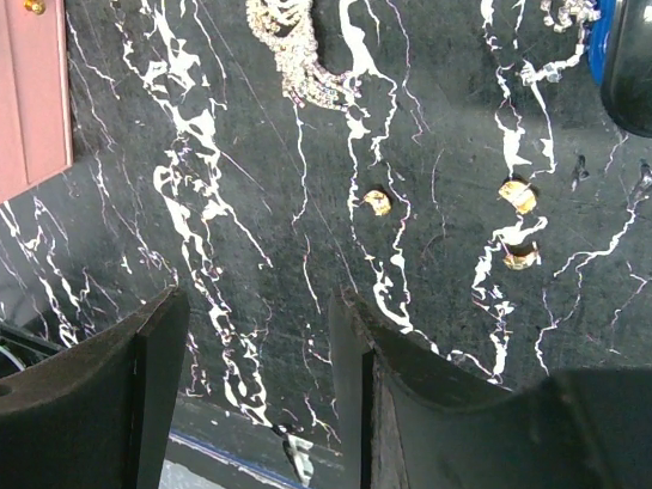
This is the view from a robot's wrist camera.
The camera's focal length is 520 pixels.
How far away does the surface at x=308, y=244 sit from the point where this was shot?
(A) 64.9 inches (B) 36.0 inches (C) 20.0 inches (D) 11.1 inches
D
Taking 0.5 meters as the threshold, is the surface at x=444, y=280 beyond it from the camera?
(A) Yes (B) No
B
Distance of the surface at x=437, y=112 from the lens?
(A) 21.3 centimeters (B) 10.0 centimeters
A
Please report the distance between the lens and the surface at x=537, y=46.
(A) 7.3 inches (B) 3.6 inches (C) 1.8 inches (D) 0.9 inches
A
